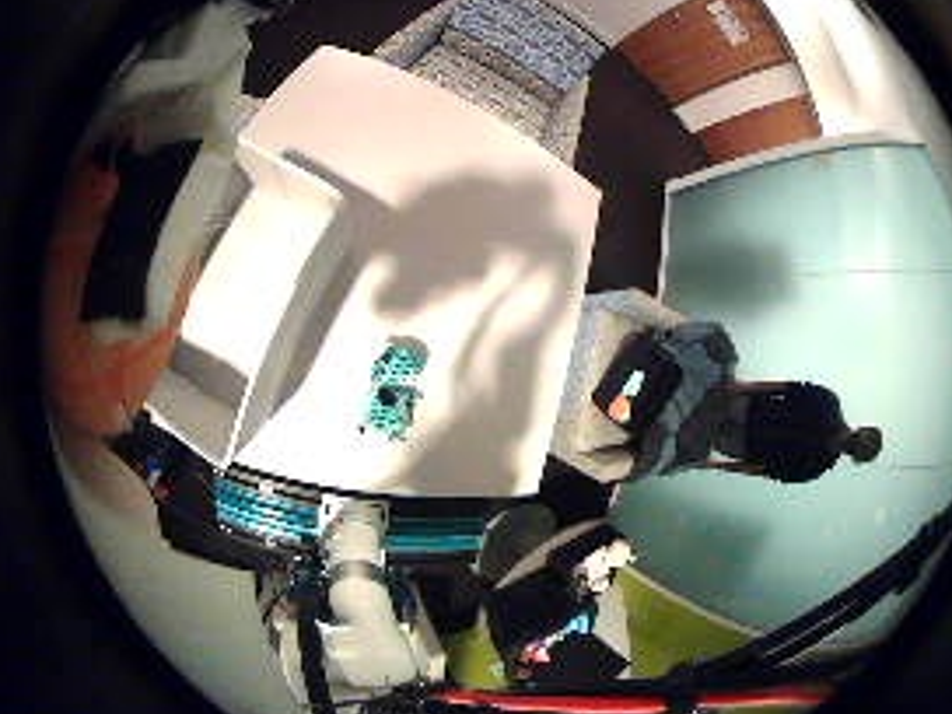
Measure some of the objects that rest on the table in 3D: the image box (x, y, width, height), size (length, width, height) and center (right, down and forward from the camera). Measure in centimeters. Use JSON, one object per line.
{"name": "teal green object", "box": [364, 340, 63, 101], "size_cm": [14.6, 8.0, 9.1], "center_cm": [-12.2, 4.7, 40.1]}

